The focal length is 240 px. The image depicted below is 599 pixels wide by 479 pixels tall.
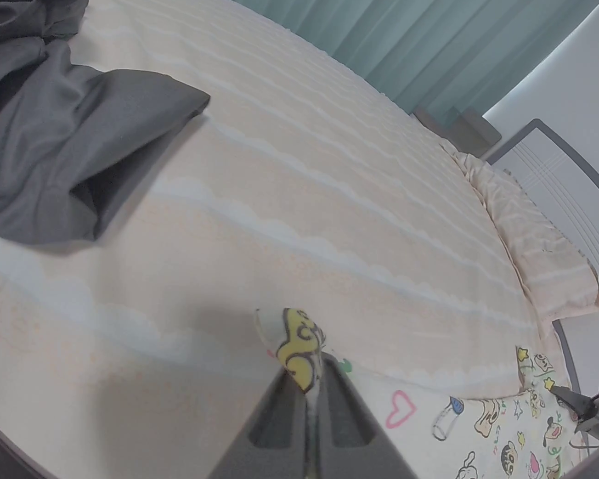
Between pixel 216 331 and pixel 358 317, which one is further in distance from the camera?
pixel 358 317

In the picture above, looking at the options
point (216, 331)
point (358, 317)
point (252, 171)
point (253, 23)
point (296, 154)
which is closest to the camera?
point (216, 331)

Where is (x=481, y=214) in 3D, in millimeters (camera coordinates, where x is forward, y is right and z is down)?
(535, 488, -64)

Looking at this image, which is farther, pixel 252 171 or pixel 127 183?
pixel 252 171

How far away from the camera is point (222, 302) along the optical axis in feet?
0.34

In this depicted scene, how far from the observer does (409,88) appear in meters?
1.06

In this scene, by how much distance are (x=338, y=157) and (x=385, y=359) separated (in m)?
0.20

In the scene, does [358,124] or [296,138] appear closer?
[296,138]

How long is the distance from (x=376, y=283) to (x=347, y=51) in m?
1.19

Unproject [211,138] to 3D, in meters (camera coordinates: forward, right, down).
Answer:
(0.158, -0.063, -0.072)

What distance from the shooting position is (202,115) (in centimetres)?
16.6

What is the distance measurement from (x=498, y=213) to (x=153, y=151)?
2.606 ft

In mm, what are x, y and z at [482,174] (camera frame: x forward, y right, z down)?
(656, 616, -217)

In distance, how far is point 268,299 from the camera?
11.6 centimetres

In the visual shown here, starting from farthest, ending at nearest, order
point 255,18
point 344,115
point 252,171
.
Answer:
1. point 255,18
2. point 344,115
3. point 252,171

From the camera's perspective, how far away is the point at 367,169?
0.27 metres

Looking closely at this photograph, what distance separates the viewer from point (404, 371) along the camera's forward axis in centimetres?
13.2

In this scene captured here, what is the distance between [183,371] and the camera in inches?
3.12

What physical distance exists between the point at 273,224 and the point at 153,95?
3.99 inches

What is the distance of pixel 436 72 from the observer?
3.190ft

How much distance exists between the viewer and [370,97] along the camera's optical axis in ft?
1.94

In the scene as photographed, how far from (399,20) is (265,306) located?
4.271 feet

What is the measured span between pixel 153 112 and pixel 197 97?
1.72 inches
